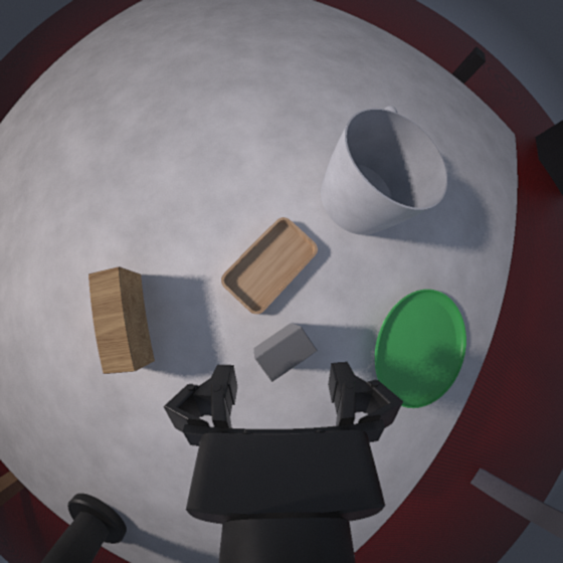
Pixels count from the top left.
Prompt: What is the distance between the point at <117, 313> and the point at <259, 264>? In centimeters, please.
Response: 13.7 centimetres

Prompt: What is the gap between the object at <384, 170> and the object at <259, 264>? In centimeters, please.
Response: 3.5 centimetres

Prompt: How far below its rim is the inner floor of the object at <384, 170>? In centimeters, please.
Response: 8.9 centimetres

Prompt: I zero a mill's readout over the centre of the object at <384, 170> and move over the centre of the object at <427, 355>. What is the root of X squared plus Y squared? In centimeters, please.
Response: 18.7 centimetres

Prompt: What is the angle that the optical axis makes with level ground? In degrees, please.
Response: 81 degrees

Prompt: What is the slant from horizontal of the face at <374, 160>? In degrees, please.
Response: 84 degrees

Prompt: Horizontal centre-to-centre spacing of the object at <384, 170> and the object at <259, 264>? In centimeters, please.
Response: 12.6 centimetres

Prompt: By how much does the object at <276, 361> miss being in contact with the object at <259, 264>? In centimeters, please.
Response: 2.4 centimetres

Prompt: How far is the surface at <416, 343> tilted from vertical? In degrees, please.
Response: 90 degrees

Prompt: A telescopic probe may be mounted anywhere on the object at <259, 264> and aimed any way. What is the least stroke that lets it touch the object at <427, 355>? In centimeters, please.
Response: 9.7 centimetres

